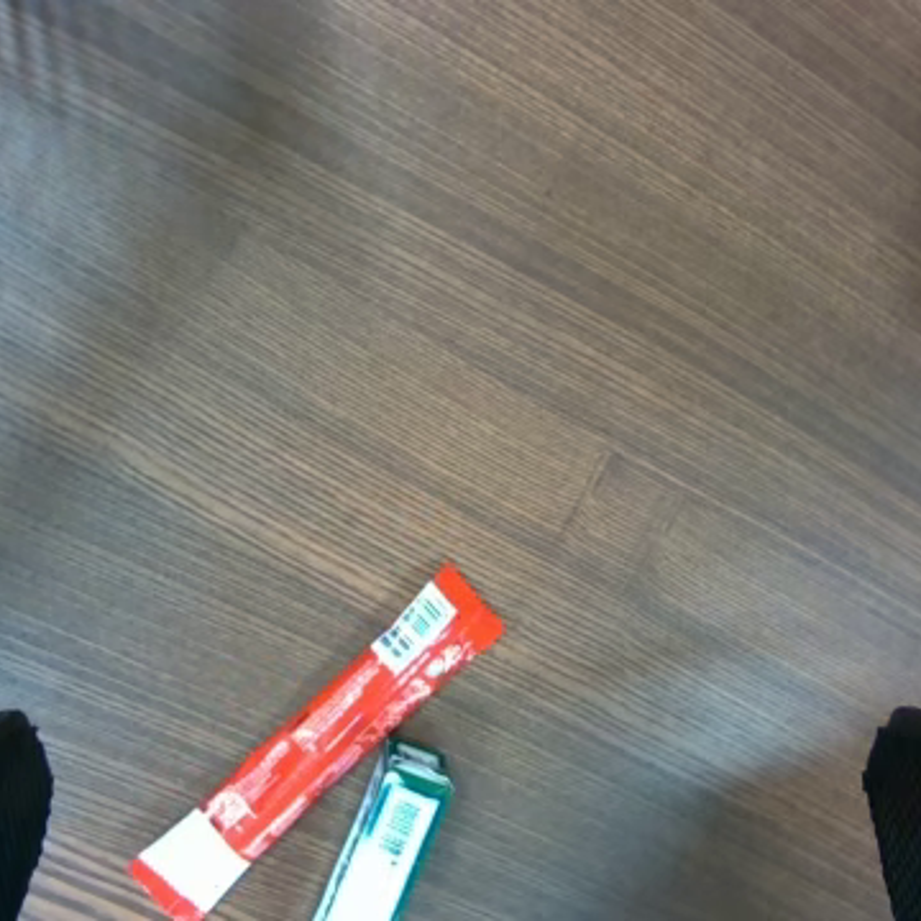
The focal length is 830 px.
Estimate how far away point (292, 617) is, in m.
0.308
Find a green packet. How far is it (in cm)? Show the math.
Location: (405, 796)
Opposite edges: (353, 827), (424, 855)
Apparent size = sqrt((424 - 353)^2 + (855 - 827)^2) = 76 px
Real size: about 2.6 cm
Depth = focal length * real size / apparent size = 830 * 2.6 / 76 = 28.4 cm
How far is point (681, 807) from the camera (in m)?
0.342
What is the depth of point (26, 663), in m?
0.288
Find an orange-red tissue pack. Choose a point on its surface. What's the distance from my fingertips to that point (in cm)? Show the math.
Where the fingertips would meet: at (453, 756), depth: about 9.5 cm
Orange-red tissue pack: at (446, 628), depth: about 31.5 cm
Ahead = object depth - fingertip depth = 31.5 - 9.5 = 22.0 cm
Right of the fingertips: about -0.5 cm
Down from the fingertips: about 2.9 cm
Total distance = sqrt(ahead^2 + right^2 + down^2) = sqrt(22.0^2 + (-0.5)^2 + 2.9^2) = 22.2 cm
